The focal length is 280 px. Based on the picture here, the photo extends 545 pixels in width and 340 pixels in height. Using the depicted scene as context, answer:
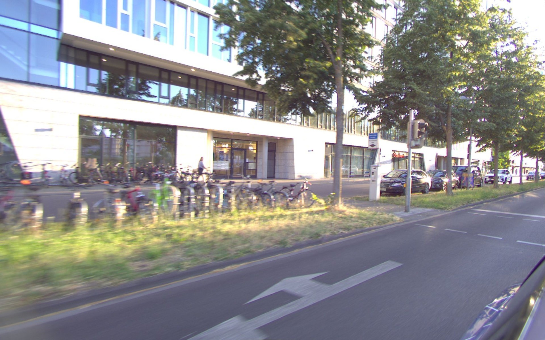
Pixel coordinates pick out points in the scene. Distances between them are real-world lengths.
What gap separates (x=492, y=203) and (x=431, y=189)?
4220 mm

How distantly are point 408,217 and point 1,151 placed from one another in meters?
19.1

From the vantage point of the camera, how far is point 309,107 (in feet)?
35.4

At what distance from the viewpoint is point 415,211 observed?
33.1 ft

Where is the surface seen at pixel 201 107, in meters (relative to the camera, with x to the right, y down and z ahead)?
(-4.95, -4.17, 20.61)

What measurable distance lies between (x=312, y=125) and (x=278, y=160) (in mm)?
4664

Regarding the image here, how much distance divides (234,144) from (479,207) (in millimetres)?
21444

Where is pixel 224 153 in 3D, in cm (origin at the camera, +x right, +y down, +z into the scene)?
(-471, -135, 3009)

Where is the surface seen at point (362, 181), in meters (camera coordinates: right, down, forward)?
(8.44, 1.26, 25.41)

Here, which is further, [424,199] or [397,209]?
[424,199]

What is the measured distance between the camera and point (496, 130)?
63.3 feet

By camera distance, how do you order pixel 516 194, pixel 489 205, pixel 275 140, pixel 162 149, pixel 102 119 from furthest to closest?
pixel 275 140 → pixel 162 149 → pixel 516 194 → pixel 102 119 → pixel 489 205

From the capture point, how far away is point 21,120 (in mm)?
13585

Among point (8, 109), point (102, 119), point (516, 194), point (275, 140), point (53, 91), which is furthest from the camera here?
point (275, 140)

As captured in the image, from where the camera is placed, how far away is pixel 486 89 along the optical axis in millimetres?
18984

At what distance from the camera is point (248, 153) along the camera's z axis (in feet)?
87.3

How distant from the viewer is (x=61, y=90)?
14.5m

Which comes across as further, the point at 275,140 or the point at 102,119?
the point at 275,140

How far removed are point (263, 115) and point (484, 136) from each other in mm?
15800

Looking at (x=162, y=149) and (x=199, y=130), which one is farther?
(x=162, y=149)

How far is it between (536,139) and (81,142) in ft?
124

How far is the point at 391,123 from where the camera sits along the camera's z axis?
565 inches

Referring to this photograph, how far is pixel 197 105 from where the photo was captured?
2119cm
